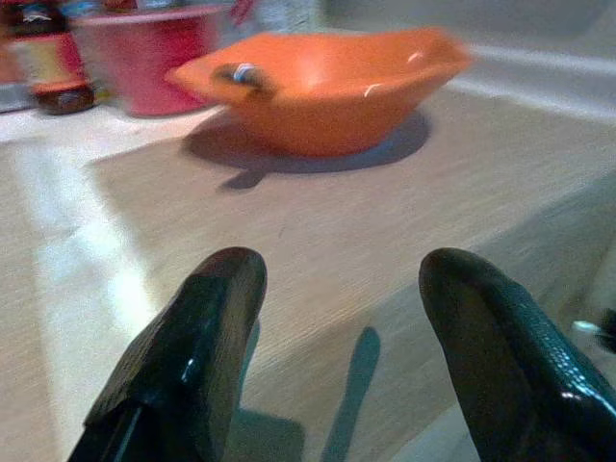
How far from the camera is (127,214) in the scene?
213 mm

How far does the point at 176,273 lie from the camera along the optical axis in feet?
0.544

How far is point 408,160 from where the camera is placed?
0.251m

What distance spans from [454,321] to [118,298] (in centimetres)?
12.8

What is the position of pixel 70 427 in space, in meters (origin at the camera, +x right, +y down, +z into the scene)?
(-0.068, 0.055, 0.109)

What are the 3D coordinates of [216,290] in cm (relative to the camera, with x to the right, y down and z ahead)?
(-1.8, 1.1, 7.5)

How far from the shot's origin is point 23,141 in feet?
1.078

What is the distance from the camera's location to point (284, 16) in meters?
0.426

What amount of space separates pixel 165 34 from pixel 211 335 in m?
0.335

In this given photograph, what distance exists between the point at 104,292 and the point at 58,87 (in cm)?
32.3

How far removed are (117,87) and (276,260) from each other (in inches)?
11.25

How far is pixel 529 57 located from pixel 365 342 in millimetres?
318

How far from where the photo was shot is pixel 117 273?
16.8 centimetres

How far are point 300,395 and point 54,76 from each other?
1.309 ft

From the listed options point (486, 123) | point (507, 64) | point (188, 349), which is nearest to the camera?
point (188, 349)

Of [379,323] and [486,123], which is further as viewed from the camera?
[486,123]

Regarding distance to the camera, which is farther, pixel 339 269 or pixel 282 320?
pixel 339 269

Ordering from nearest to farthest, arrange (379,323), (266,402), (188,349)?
(188,349) < (266,402) < (379,323)

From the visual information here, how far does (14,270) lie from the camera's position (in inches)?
6.88

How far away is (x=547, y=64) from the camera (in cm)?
32.5

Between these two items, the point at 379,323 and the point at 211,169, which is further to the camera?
the point at 211,169

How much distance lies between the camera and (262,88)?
0.196 metres

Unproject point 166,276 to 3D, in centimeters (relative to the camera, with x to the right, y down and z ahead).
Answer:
(-6.2, 1.9, 16.5)
